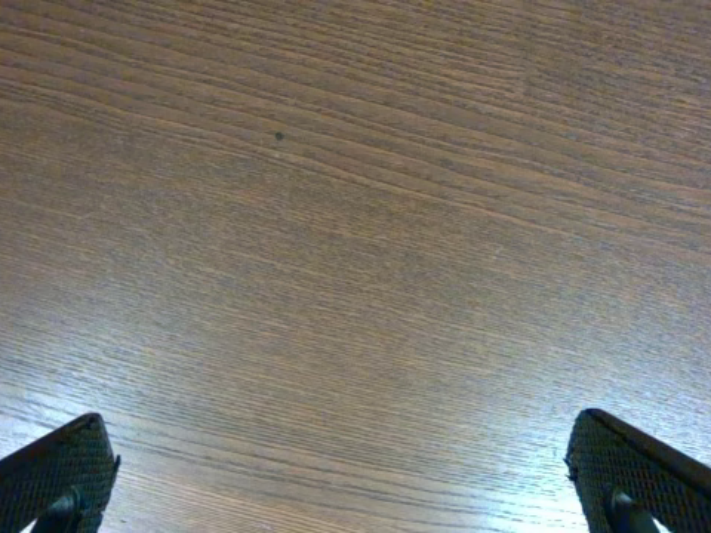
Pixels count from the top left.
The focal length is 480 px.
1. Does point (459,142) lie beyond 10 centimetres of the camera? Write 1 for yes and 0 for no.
1
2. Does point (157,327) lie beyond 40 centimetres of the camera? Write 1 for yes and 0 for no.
0
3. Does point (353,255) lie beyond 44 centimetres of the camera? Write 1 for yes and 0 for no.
0
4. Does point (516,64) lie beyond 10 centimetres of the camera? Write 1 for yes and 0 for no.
1
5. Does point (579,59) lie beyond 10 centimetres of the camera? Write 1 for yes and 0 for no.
1
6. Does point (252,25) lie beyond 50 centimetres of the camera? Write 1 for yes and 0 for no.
0
